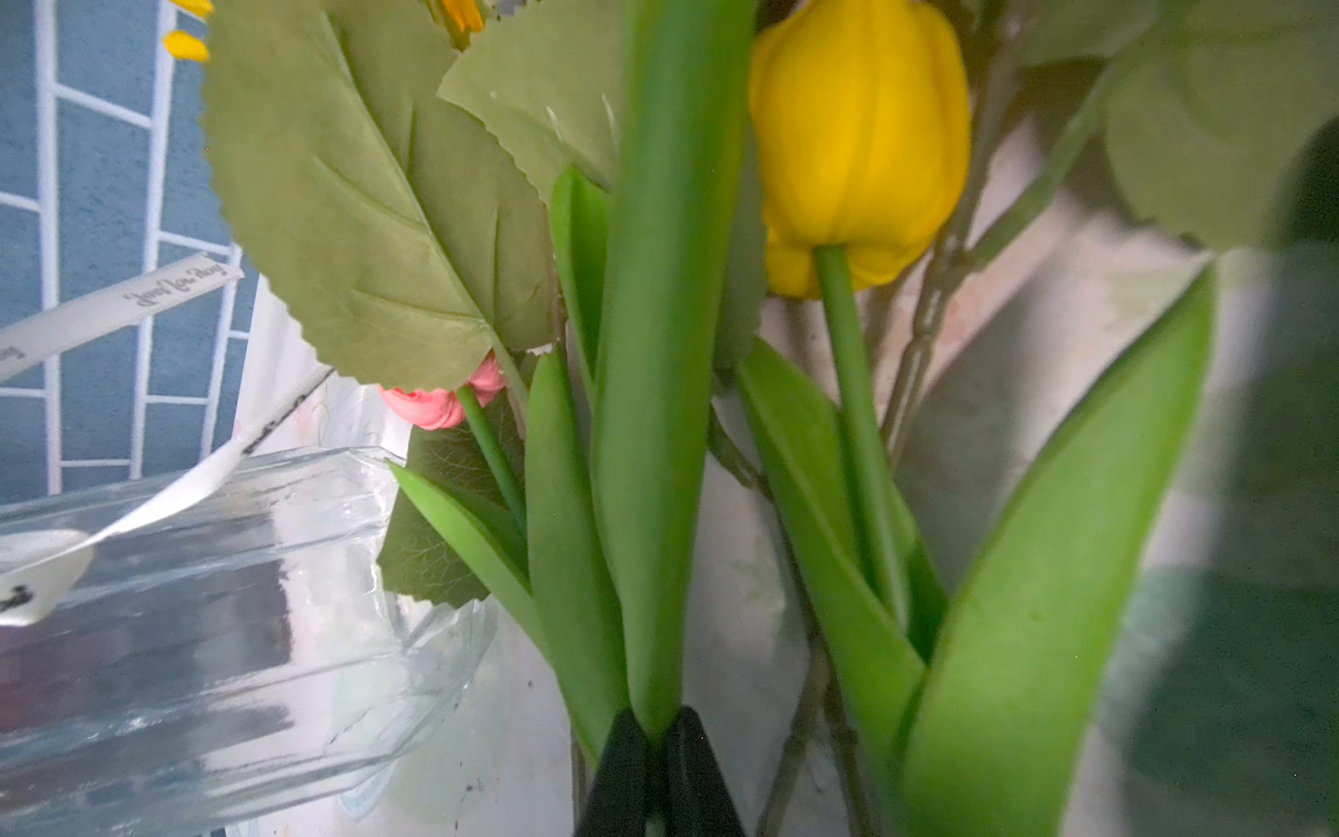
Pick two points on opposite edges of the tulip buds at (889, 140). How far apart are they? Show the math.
Real size ≈ 3.1 cm
Opposite edges: (758, 155), (970, 132)
Apparent size = √((970 - 758)² + (155 - 132)²) = 213 px
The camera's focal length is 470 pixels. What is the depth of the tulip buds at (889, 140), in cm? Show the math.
Depth = focal length · real size / apparent size = 470 · 3.1 / 213 = 6.8 cm
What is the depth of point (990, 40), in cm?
7.1
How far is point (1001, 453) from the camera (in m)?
0.075
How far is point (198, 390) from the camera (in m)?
0.341
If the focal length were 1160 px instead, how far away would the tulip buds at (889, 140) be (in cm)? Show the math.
Depth = focal length · real size / apparent size = 1160 · 3.1 / 213 = 16.9 cm
